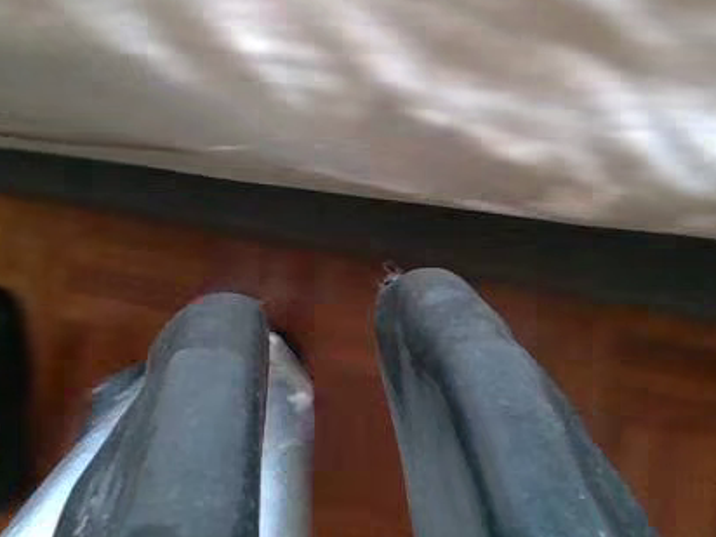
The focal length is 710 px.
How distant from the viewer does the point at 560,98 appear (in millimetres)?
288

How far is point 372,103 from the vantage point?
0.295m

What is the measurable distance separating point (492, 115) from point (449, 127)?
0.064ft

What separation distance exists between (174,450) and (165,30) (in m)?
0.245

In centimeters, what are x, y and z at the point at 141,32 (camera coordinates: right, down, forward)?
(-8.7, -9.5, 27.1)

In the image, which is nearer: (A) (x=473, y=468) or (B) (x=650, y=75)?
(A) (x=473, y=468)

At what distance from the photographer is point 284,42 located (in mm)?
274

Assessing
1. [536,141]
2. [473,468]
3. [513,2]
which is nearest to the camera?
[473,468]

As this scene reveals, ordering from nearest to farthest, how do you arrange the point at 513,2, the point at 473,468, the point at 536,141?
the point at 473,468 → the point at 513,2 → the point at 536,141

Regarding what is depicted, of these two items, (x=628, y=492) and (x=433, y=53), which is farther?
(x=433, y=53)

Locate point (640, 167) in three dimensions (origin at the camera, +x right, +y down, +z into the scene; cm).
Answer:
(12.1, -4.4, 30.8)

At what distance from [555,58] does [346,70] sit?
0.267 ft

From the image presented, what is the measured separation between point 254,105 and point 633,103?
15.7 centimetres

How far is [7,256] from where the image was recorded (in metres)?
0.657

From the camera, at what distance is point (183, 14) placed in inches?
10.35

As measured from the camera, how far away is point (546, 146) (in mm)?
303

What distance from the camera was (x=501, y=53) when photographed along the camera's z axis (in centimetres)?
26.8

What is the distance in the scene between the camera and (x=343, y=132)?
12.29 inches

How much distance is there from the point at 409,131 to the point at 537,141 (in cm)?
5.5

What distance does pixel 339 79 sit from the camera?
0.288m

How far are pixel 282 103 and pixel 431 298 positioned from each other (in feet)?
0.759

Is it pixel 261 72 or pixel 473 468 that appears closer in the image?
pixel 473 468

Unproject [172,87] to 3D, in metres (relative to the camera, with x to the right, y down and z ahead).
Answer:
(-0.081, -0.079, 0.296)
